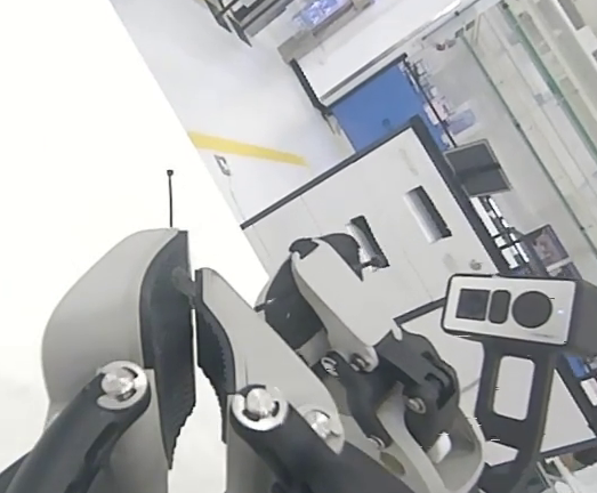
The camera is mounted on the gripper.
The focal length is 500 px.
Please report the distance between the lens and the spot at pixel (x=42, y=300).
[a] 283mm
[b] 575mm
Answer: [a] 283mm
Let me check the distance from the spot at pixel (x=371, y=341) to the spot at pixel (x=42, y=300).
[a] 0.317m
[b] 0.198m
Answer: [b] 0.198m
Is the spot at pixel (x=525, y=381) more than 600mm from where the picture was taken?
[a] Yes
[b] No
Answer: [b] No
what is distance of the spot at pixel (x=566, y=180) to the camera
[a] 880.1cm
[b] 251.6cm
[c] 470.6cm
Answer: [c] 470.6cm
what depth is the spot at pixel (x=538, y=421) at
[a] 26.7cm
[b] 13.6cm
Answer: [a] 26.7cm
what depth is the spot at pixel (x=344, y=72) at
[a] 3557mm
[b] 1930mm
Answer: [a] 3557mm
